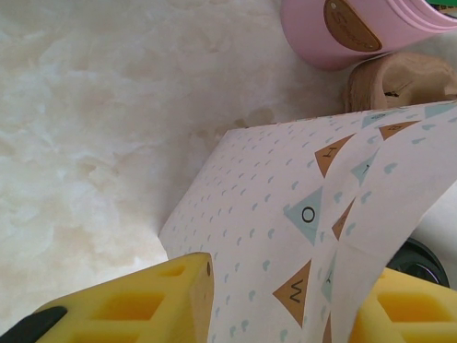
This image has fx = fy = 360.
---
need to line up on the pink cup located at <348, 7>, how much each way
57 mm to the right and 42 mm up.
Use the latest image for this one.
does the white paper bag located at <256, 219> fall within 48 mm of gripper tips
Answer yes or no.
No.
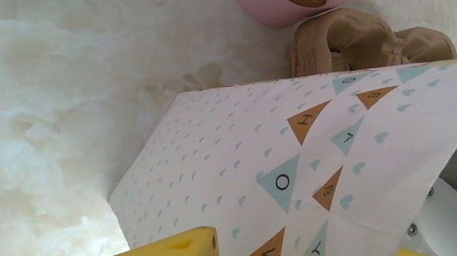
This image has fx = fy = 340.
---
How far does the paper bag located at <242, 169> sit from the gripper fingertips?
43 mm.
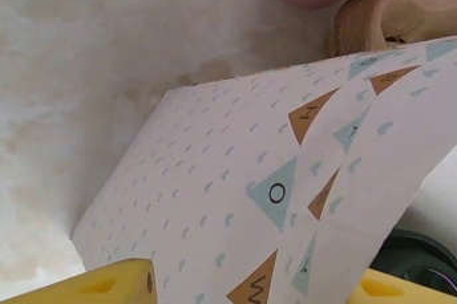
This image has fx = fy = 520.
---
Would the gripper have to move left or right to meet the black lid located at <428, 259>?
Right.
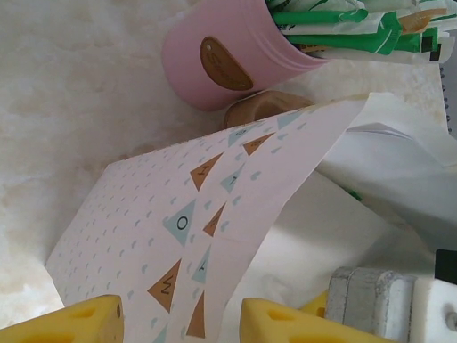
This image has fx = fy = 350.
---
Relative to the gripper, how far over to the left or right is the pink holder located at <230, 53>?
38 mm to the right.
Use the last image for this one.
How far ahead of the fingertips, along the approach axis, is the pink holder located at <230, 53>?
230 mm.
